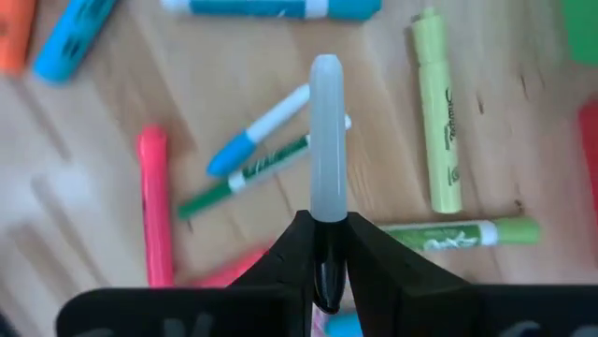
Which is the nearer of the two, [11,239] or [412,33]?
[412,33]

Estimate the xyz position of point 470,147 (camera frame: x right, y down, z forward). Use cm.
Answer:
(11.0, -1.5, 19.5)

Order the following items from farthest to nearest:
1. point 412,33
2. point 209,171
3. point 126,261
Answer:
1. point 126,261
2. point 209,171
3. point 412,33

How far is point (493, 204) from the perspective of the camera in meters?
0.204

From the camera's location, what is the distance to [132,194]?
221 millimetres

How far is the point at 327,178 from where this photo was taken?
3.78 inches

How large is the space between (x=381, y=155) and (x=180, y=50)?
0.477 feet

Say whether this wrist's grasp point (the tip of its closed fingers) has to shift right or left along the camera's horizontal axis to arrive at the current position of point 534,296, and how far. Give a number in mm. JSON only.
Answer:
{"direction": "right", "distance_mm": 17}

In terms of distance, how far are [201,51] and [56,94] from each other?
10.7cm

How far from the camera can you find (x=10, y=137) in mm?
214

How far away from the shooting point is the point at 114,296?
3.6cm

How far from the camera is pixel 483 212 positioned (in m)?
0.206

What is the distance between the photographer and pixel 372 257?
73 mm

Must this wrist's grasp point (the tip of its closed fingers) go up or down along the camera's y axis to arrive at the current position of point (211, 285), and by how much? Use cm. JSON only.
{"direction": "down", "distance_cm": 6.7}

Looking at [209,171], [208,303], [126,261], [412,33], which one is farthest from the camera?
[126,261]

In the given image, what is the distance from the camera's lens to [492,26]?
0.573 ft

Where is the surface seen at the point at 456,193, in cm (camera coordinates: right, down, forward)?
(9.7, 1.4, 18.6)

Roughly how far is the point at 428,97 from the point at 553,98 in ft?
0.265

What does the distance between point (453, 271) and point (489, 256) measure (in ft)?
0.087

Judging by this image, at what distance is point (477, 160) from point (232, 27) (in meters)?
0.178

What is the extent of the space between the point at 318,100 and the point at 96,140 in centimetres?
18.9

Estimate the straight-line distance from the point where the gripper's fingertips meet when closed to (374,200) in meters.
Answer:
0.108

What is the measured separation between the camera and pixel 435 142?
0.593 feet

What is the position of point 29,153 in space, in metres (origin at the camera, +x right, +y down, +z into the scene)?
(-0.196, -0.012, 0.217)

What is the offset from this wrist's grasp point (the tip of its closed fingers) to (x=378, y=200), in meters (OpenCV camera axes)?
(0.044, 0.003, 0.100)

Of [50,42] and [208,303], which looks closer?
[208,303]

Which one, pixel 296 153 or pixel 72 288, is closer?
pixel 296 153
